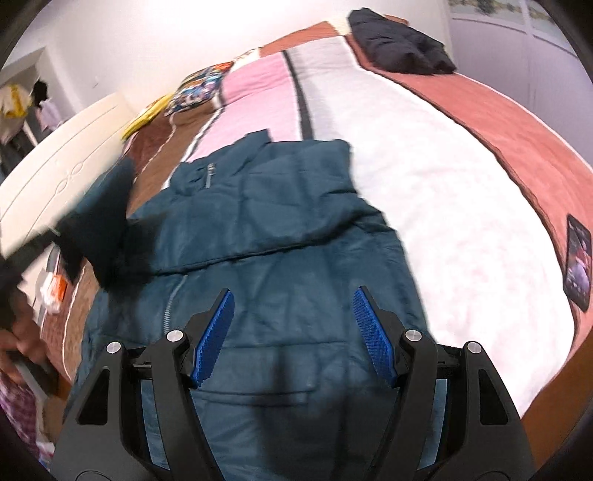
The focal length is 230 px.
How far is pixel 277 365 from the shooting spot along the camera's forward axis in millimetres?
180

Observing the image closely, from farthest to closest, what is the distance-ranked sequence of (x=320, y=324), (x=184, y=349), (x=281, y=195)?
(x=281, y=195) → (x=320, y=324) → (x=184, y=349)

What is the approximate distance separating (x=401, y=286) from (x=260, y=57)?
134.3 cm

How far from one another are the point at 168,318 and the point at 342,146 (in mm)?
340

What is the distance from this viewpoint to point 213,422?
0.16 metres

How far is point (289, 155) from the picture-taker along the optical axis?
351 millimetres

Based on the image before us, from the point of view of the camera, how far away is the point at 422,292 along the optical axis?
19.0 cm

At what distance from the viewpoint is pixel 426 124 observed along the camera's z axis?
35.6 cm

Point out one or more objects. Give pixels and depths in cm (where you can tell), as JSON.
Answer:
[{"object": "bed cover", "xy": [426, 192], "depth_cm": 26.3}, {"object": "colourful pillow", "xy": [196, 89], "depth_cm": 96.3}, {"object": "black folded garment", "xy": [400, 44]}, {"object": "white headboard", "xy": [56, 167]}, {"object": "dark teal padded jacket", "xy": [282, 229], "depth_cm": 25.6}, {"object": "phone", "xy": [578, 259]}]

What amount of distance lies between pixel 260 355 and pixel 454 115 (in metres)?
0.56

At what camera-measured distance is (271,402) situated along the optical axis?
160 mm

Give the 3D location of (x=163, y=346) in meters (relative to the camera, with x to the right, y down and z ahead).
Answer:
(-0.045, 0.037, 0.061)

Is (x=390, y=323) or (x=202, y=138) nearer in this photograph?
(x=390, y=323)

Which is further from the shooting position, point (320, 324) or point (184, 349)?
point (320, 324)

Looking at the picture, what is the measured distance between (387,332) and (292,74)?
117.1 centimetres

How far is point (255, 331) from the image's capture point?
205 mm

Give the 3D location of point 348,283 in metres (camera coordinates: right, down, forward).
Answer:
(0.052, 0.045, 0.212)

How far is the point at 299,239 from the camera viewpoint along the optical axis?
24.7 centimetres
